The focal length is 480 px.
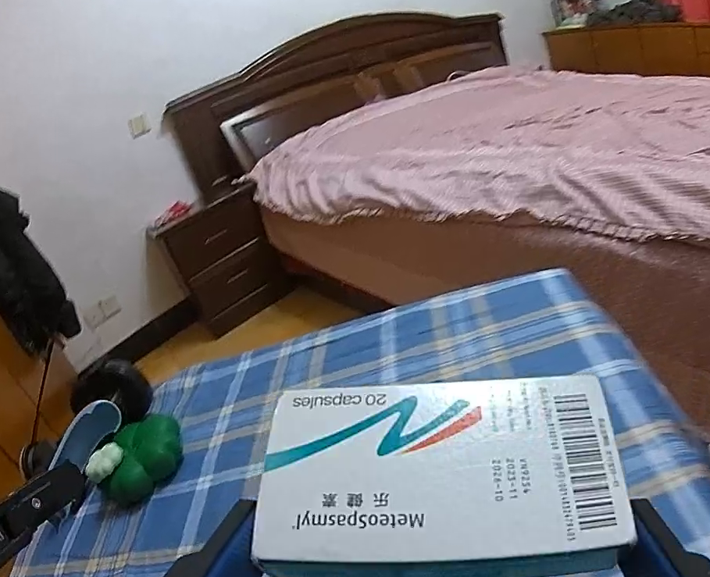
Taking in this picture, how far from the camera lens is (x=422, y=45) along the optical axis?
251.1 cm

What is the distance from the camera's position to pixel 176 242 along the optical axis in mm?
1801

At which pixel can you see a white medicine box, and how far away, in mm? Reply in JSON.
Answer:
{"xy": [439, 465], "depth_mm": 100}

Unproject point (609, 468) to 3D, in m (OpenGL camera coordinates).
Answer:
(0.056, -0.039, -0.090)

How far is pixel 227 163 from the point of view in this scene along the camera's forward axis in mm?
2164

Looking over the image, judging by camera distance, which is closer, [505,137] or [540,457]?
[540,457]

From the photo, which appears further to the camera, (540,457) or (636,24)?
(636,24)

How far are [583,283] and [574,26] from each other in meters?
2.988

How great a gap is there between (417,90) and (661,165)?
1954 mm

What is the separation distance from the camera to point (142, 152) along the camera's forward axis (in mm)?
1970

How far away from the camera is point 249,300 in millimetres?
1995

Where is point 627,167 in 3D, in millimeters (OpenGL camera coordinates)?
(460, 232, -727)

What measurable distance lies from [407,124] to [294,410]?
188.6 cm

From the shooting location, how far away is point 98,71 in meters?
1.772

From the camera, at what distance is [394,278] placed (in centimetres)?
128.2

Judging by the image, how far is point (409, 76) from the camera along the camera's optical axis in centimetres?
244.5

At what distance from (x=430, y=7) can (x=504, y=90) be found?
36.35 inches
